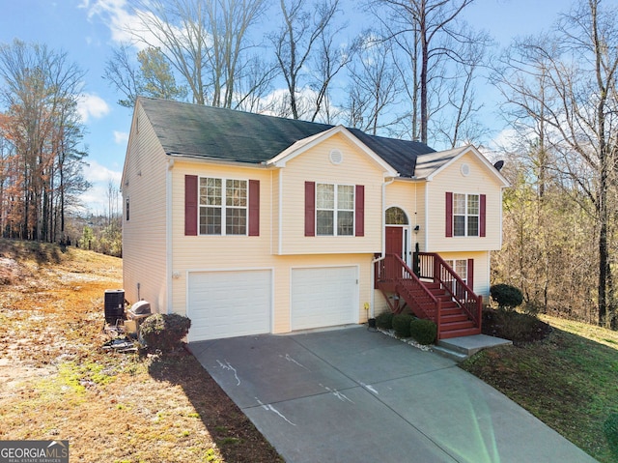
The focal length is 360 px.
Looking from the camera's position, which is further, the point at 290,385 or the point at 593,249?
the point at 593,249

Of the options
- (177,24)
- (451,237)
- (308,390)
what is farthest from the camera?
(177,24)

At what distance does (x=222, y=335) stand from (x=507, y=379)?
717cm

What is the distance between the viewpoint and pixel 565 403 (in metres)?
7.36

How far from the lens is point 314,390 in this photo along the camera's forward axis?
7199 mm

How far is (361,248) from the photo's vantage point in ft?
37.9

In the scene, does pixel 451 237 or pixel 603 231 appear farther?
pixel 603 231

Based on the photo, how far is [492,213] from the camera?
14.3 m

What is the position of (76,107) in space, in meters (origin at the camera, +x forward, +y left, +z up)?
(28.22, 17.96, 9.56)

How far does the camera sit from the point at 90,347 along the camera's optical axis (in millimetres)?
9070

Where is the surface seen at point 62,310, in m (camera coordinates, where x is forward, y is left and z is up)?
(12.77, 8.64, -2.77)

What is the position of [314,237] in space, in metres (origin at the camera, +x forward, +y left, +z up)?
(10.81, -0.16, -0.17)

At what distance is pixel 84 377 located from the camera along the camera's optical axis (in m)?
7.29

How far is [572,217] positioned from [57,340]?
21.3 meters

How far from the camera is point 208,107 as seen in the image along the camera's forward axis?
13617 millimetres

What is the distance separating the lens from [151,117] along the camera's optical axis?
11.4m

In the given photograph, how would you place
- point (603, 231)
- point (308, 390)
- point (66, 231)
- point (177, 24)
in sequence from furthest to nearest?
point (66, 231), point (177, 24), point (603, 231), point (308, 390)

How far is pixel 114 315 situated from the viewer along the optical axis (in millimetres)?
11367

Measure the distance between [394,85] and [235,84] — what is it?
11369mm

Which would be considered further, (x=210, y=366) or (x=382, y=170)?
(x=382, y=170)

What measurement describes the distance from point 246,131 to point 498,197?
32.9 feet

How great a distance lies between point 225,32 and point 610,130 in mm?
21660

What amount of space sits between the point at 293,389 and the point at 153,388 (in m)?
2.66
